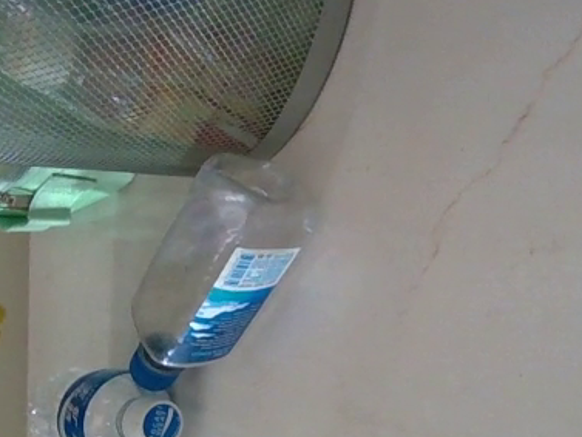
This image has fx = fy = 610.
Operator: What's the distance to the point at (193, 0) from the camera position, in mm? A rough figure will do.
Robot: About 259 mm.
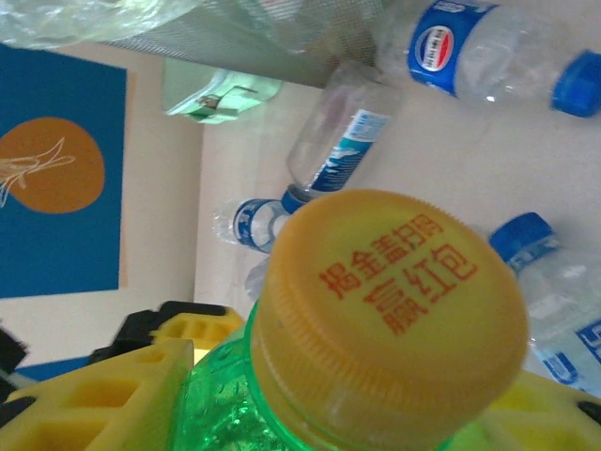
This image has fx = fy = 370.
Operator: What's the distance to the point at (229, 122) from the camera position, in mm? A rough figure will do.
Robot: About 609 mm.
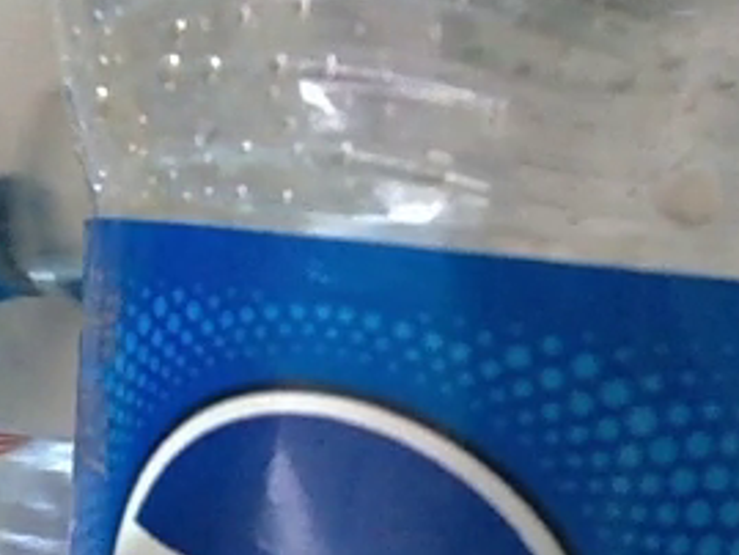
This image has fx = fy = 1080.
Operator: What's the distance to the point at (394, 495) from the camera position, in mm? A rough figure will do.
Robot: About 47 mm.
